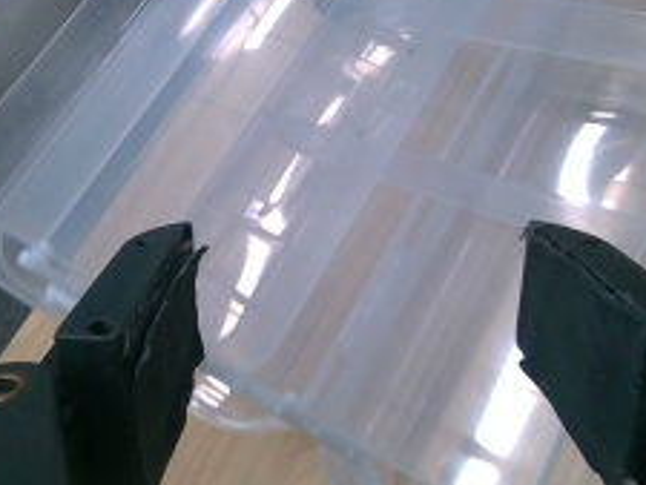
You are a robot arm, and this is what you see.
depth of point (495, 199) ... 38 centimeters.
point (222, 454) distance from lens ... 35 centimeters.
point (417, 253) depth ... 37 centimeters.
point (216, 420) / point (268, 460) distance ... 4 centimeters.
